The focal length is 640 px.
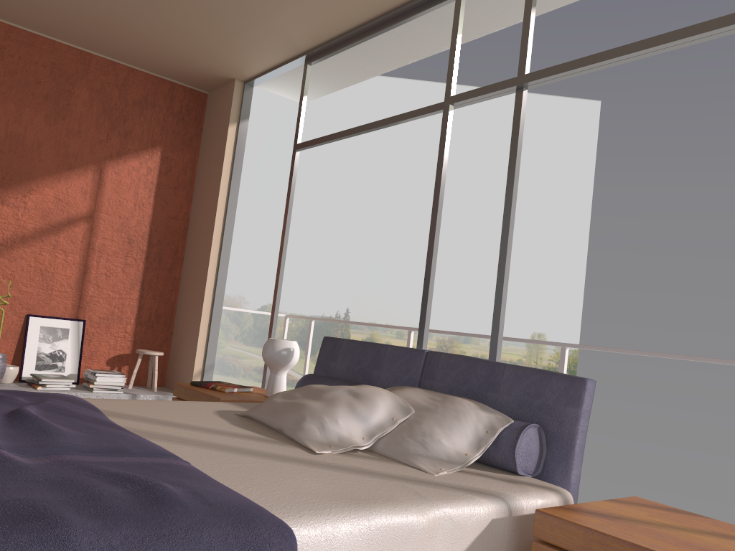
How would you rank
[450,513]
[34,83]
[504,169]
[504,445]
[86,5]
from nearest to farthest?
[450,513]
[504,445]
[86,5]
[34,83]
[504,169]

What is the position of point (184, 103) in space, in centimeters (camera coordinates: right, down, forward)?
(-176, -165, 612)

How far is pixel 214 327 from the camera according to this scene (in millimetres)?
5673

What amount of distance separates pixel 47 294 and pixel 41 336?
357 mm

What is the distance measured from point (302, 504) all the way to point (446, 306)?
21177mm

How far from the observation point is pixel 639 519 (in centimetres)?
185

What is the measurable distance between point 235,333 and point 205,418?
20.3m

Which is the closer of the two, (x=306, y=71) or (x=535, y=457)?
(x=535, y=457)

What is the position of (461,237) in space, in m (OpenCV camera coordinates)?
(3.37, -1.35, 22.74)

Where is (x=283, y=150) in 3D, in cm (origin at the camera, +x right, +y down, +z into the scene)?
(-306, -454, 2308)

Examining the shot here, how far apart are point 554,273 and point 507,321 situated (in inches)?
94.4

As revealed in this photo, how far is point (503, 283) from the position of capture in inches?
128

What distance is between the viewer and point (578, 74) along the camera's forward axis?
10.2ft

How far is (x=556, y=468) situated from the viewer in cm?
229

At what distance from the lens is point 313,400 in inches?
101

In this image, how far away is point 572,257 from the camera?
22.7 meters

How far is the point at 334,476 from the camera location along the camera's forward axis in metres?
1.90

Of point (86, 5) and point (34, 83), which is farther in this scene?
point (34, 83)

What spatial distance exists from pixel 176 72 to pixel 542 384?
4.76 meters

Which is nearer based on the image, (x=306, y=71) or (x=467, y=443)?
(x=467, y=443)

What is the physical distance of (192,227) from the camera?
19.9ft

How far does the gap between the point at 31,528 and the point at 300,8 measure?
3.98m

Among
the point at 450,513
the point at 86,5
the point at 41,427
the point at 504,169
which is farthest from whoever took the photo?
the point at 504,169
